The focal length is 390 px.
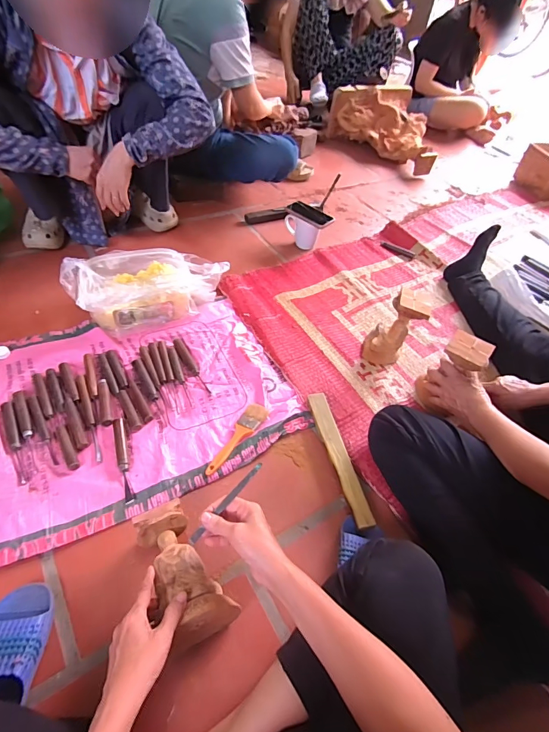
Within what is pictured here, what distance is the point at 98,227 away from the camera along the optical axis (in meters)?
1.070

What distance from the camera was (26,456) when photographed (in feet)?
2.248

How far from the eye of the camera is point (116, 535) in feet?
2.038

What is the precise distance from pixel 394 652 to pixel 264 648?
0.209m

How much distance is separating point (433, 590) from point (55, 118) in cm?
120.3

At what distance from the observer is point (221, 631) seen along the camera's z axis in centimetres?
55.5

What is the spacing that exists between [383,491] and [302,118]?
1.612m

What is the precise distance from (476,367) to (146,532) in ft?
2.090

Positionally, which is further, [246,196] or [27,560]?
[246,196]

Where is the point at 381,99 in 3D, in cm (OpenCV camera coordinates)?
(50.3, -124.7, 180.1)

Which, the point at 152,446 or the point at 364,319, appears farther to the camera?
the point at 364,319

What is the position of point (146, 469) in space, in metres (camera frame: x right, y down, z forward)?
(-0.231, 0.186, 0.695)

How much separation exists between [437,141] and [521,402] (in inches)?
75.00

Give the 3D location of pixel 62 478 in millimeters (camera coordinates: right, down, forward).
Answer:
(-368, 196, 670)

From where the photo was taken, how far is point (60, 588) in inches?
22.37

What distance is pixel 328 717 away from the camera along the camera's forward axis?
0.455 metres

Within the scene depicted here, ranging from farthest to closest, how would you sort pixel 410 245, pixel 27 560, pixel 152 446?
1. pixel 410 245
2. pixel 152 446
3. pixel 27 560

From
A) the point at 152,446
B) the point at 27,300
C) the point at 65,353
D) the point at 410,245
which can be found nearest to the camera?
the point at 152,446

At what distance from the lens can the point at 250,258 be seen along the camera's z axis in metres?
1.172

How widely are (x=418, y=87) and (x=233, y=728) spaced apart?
2.563 meters

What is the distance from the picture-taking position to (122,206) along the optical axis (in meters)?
0.944

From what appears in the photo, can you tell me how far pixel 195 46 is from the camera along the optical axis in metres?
1.140

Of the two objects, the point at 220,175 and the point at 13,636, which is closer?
the point at 13,636
